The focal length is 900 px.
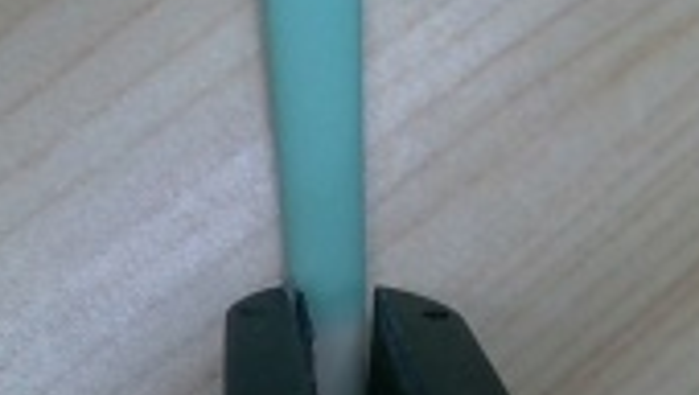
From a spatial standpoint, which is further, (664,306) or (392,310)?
(664,306)

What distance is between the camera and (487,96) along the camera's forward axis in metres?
0.12

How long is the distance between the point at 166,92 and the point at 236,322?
0.04 meters

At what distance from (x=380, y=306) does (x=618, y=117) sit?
48 millimetres

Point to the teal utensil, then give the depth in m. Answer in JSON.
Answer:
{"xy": [314, 47], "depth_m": 0.103}

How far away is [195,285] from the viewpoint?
113mm

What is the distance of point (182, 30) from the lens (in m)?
0.12

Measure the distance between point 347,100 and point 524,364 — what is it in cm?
4.0

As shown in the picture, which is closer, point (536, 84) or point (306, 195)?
point (306, 195)

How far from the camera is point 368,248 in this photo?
10.7cm

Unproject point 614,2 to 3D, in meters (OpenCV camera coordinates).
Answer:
(0.035, -0.025, 0.127)

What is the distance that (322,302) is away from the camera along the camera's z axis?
0.314ft

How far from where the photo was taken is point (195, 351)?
11.1 cm

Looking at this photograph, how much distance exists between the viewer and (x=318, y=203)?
0.329ft

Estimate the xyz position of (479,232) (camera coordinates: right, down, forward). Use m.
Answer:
(0.016, 0.005, 0.118)

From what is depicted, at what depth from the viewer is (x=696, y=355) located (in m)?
0.12

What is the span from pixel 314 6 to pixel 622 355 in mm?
58
